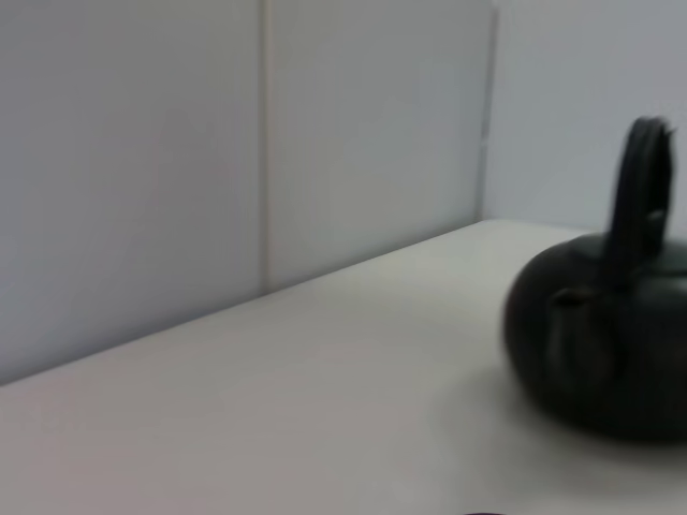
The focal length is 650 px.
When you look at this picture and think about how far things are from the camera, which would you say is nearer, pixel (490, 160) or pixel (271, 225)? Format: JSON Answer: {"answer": "pixel (271, 225)"}
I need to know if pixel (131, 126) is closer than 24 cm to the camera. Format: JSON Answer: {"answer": false}
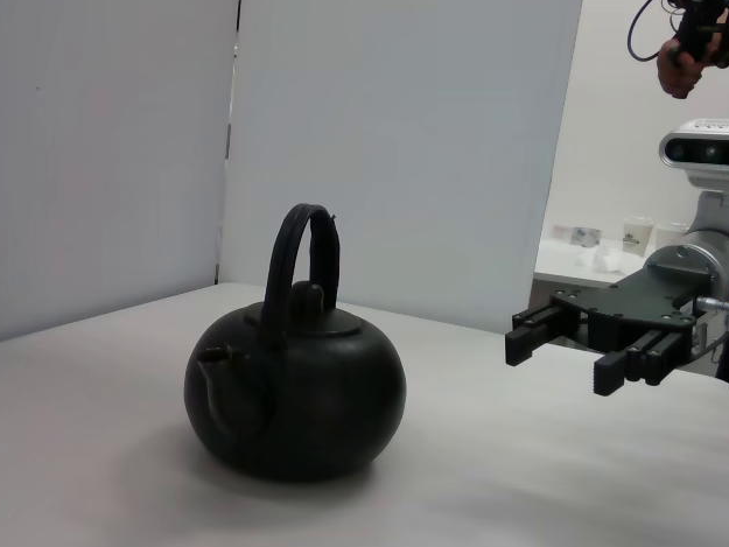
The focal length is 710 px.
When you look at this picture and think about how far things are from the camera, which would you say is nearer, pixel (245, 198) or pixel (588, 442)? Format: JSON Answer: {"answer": "pixel (588, 442)"}
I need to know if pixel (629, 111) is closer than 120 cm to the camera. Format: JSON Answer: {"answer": false}
